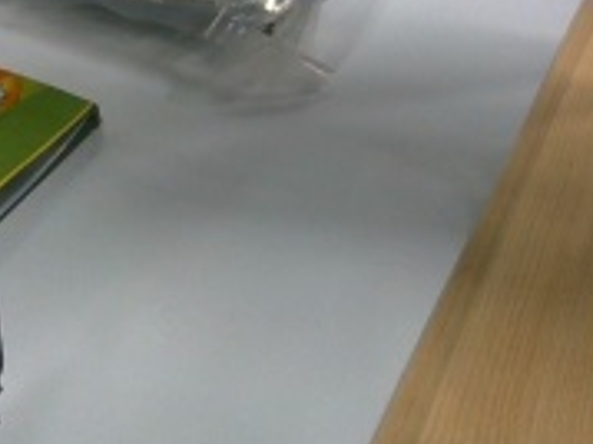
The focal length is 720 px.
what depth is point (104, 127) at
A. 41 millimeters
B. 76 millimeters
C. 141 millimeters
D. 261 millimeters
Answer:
D. 261 millimeters
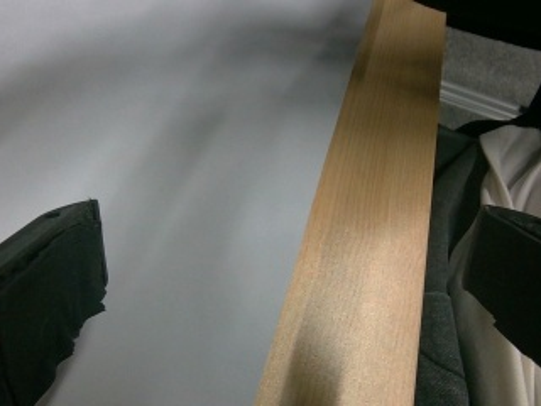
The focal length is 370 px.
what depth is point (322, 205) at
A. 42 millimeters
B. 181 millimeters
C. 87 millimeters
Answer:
B. 181 millimeters
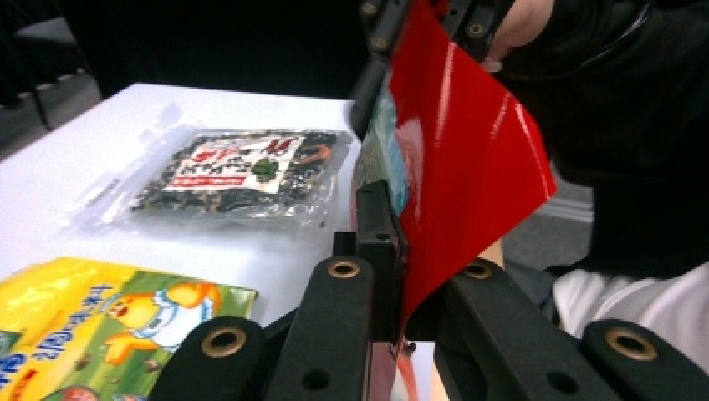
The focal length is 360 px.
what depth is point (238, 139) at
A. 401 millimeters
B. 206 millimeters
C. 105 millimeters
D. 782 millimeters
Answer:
A. 401 millimeters
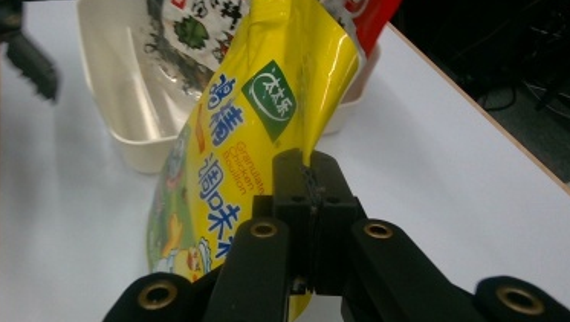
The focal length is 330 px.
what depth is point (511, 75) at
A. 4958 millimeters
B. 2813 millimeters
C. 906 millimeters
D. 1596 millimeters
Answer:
D. 1596 millimeters
